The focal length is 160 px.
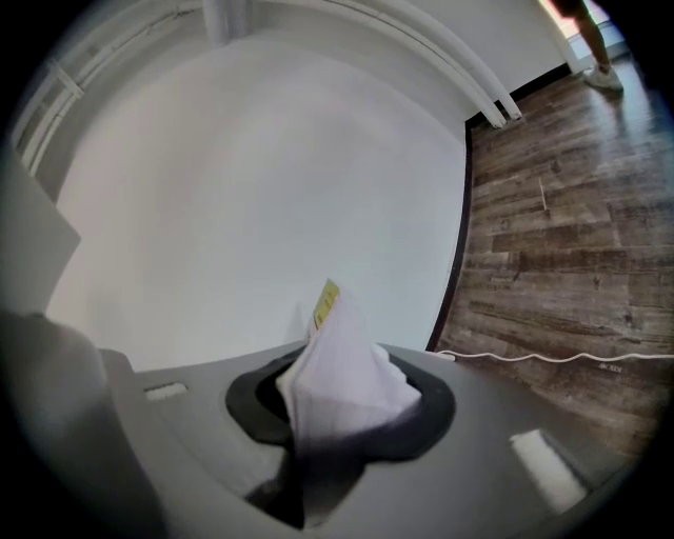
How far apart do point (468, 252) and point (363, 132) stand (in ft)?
2.722

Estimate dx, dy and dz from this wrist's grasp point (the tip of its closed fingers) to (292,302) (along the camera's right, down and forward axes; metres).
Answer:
(-0.156, 0.079, 0.435)

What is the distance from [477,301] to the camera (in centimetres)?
63.1

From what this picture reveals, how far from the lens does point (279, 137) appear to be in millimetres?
498

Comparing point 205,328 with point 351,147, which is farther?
point 351,147

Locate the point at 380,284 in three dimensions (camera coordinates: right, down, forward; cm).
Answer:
(17.4, 8.0, 64.3)

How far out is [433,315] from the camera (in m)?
0.751

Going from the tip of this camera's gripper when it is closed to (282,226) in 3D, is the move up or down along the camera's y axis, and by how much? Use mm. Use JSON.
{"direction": "up", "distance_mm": 185}

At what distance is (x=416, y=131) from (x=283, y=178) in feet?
2.636

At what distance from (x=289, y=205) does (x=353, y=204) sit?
0.794 ft

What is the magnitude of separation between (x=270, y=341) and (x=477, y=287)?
0.970 metres

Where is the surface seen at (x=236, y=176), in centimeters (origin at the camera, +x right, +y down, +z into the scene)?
(-35.9, -31.3, 46.3)

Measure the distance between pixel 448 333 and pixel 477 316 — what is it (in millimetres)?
185

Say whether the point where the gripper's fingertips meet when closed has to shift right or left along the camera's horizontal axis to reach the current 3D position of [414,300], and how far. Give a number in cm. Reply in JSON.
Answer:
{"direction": "right", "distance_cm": 36.5}

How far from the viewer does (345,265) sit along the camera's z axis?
1.953ft

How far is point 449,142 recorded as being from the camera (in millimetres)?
782

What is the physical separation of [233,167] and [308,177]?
277 millimetres

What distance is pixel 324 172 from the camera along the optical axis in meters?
0.558

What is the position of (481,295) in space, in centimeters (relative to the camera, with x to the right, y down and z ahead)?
(69.9, 14.7, 61.9)

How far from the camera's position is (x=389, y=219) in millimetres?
646

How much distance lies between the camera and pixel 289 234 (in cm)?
53.0

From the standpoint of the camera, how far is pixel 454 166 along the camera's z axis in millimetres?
787

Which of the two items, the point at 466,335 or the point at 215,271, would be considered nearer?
the point at 215,271

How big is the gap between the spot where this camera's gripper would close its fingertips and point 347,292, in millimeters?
490
